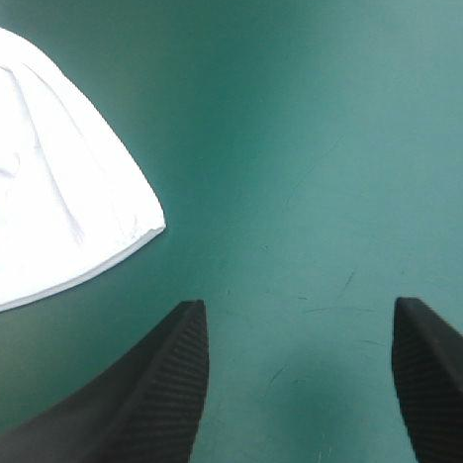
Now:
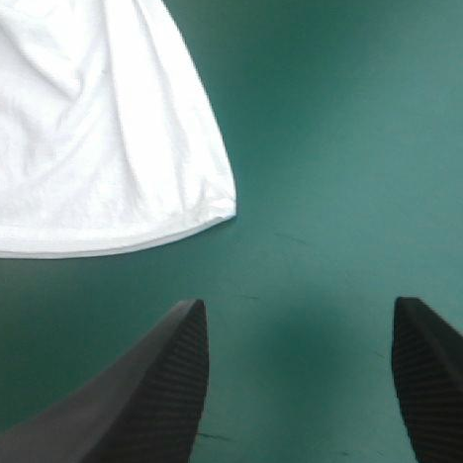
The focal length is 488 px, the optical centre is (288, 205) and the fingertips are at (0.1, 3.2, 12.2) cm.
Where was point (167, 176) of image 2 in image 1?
[103, 213]
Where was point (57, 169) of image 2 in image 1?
[11, 232]
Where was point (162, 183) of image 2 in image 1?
[101, 219]
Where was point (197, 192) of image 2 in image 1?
[132, 218]
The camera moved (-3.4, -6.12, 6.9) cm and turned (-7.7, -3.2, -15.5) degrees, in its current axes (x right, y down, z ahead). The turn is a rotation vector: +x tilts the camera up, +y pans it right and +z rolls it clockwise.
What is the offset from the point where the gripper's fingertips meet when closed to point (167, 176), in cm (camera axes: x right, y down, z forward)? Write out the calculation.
Same point in image 1: (103, 213)
Lens distortion: small
Corrected for the turn = (103, 213) rotated by (7.7, 3.2, 15.5) degrees = (144, 102)
Disparity in y = 102 - 176 = -74 px
Pixels from centre = 102 - 205 = -103 px
Depth = (focal length · move down - pixels from centre · move ahead) / disparity = (488 · (-6.12) - (-103) · 6.9) / (-74) = (-2986.56 - (-710.7)) / (-74) = -2275.86 / (-74) = 30.8 cm
Right of the camera = (x - centre x) · depth / focal length = (167 - 288) · 30.8 / 488 = -7.6 cm
Down from the camera = (y - centre y) · depth / focal length = (176 - 205) · 30.8 / 488 = -1.8 cm
Offset = (right, down, depth) - fingertips = (-7.6, -1.8, 30.8) - (0.1, 3.2, 12.2) = (-7.7, -5.0, 18.6) cm
If I closed now, would that point be between the fingertips? no
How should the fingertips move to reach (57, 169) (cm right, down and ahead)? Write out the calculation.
Same point in image 1: (11, 232)
Lens distortion: small
Corrected for the turn = (11, 232) rotated by (7.7, 3.2, 15.5) degrees = (54, 97)
Disparity in y = 97 - 169 = -72 px
Pixels from centre = 97 - 205 = -108 px
Depth = (focal length · move down - pixels from centre · move ahead) / disparity = (488 · (-6.12) - (-108) · 6.9) / (-72) = (-2986.56 - (-745.2)) / (-72) = -2241.36 / (-72) = 31.1 cm
Right of the camera = (x - centre x) · depth / focal length = (57 - 288) · 31.1 / 488 = -14.7 cm
Down from the camera = (y - centre y) · depth / focal length = (169 - 205) · 31.1 / 488 = -2.3 cm
Offset = (right, down, depth) - fingertips = (-14.7, -2.3, 31.1) - (0.1, 3.2, 12.2) = (-14.8, -5.5, 18.9) cm
If I closed now, would that point be between the fingertips? no
